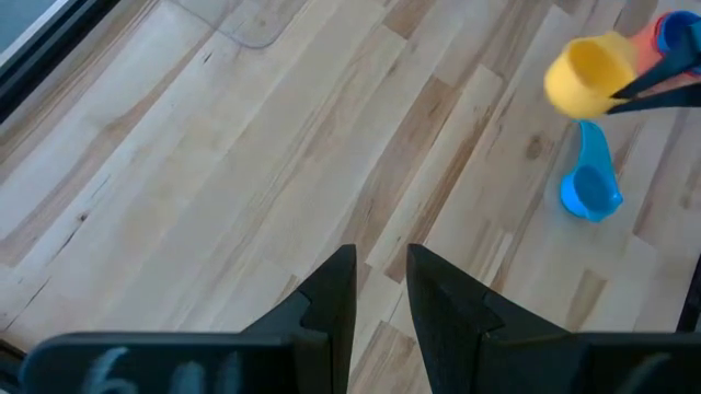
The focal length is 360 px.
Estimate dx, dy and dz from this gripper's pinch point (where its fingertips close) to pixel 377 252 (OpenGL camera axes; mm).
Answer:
(16, -35, -260)

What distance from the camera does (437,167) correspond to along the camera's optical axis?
15.68 inches

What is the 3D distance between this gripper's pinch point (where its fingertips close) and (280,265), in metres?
0.26

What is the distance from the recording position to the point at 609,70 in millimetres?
334

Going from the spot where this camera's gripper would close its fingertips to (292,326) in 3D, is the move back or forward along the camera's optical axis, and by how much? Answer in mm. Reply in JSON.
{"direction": "back", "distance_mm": 50}

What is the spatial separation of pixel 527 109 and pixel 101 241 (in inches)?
19.05

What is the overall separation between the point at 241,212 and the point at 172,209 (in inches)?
2.56

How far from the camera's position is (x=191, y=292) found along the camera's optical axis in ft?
1.09

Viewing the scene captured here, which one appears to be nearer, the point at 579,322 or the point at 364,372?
the point at 364,372

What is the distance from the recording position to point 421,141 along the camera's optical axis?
15.77 inches

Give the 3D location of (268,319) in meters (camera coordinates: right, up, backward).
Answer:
(-0.015, -0.021, -0.063)

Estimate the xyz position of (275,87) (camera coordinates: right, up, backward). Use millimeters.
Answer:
(-83, 122, -382)

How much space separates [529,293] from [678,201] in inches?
9.78

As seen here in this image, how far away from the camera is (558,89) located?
323 mm

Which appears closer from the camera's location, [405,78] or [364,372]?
[364,372]

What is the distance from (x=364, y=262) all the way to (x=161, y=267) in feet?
0.64

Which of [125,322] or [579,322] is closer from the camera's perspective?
[125,322]

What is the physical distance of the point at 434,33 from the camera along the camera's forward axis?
42.9cm

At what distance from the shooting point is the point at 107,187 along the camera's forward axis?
0.34 meters

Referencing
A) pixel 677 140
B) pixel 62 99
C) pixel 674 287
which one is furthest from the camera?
pixel 677 140

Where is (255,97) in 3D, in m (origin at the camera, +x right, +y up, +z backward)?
(-0.103, 0.109, -0.376)

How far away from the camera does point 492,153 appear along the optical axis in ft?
1.36

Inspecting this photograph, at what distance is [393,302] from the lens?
0.36m

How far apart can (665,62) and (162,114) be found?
446 mm

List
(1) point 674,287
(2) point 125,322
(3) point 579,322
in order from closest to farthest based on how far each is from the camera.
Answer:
1. (2) point 125,322
2. (3) point 579,322
3. (1) point 674,287

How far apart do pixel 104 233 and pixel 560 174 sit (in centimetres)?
49.5

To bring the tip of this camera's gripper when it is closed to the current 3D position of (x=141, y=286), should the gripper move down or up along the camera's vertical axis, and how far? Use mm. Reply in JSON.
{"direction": "down", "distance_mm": 60}
